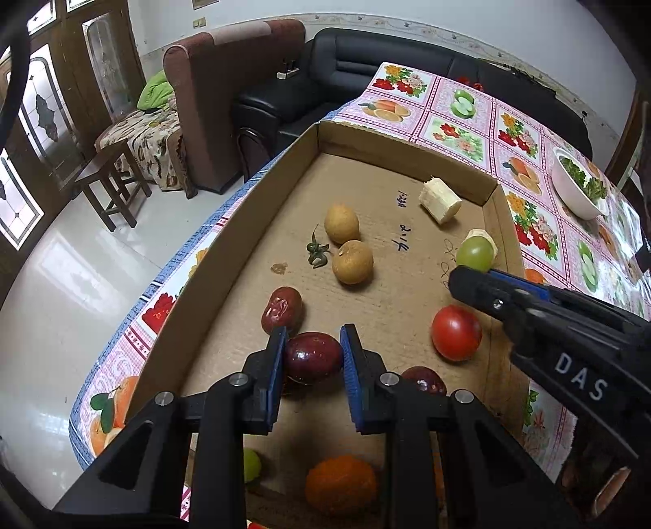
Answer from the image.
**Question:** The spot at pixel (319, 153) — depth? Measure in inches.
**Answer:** ~10.1 inches

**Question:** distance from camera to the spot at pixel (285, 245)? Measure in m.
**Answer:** ~0.189 metres

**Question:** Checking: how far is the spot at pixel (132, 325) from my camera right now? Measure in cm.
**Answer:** ~15.3 centimetres

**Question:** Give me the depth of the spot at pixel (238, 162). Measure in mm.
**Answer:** ~1334 millimetres

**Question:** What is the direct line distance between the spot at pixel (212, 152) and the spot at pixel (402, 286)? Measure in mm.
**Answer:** ~1299 millimetres

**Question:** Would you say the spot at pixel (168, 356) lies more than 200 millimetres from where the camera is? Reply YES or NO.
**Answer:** NO

